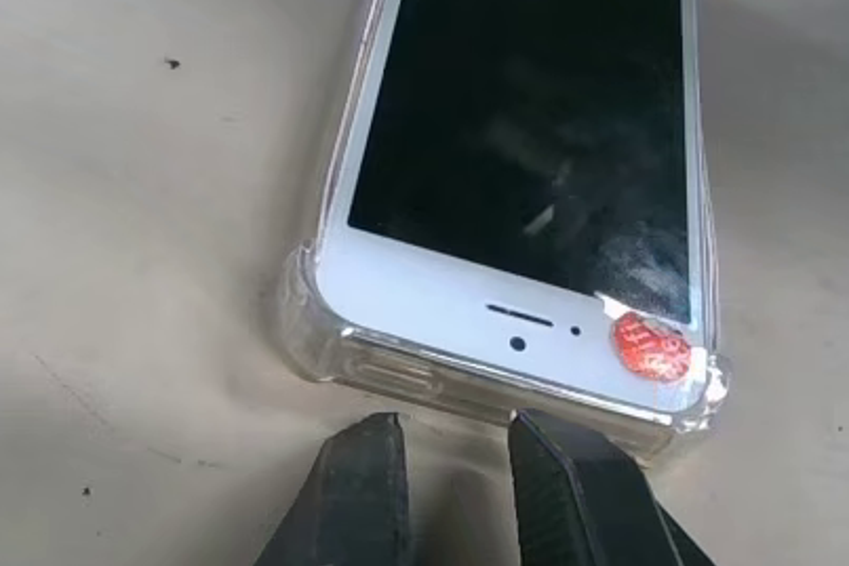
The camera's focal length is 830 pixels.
Tell me the width of the red sticker at pixel <649, 348> in the real world. I need it in inches. Just the number. 0.4
